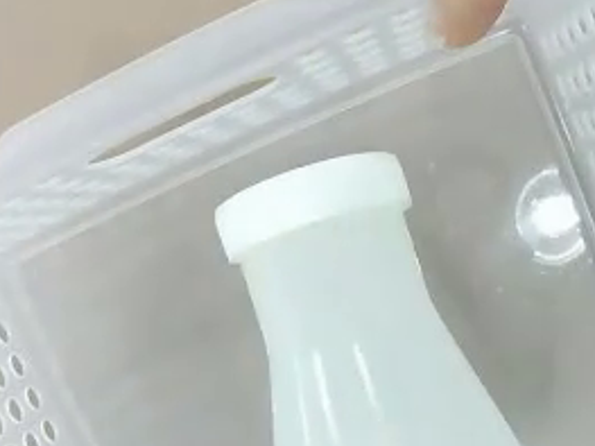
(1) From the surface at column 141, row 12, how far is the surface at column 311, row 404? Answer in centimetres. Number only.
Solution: 13.6
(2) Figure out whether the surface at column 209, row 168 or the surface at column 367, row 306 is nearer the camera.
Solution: surface at column 367, row 306
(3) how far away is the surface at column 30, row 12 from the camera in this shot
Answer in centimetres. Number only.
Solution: 25.8
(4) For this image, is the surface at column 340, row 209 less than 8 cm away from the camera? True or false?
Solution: False
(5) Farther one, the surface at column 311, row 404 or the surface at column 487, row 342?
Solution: surface at column 487, row 342
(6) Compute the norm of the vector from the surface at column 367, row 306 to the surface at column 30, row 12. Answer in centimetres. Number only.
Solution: 15.4
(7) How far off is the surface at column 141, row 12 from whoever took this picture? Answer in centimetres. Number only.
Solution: 25.2
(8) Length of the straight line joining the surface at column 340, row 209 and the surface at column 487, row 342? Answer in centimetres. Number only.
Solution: 8.2
